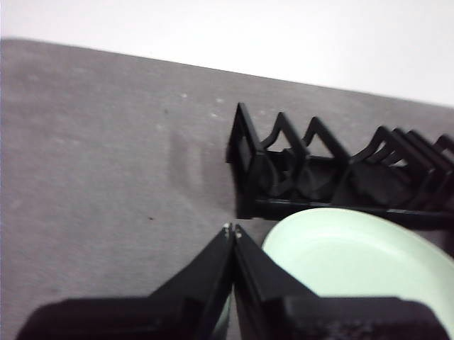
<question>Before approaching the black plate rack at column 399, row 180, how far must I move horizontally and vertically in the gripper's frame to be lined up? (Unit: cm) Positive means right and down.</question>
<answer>+19.8, +7.5</answer>
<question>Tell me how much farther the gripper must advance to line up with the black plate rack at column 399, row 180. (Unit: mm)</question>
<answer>253</answer>
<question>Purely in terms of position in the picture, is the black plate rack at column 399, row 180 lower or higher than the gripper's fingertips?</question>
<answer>higher</answer>
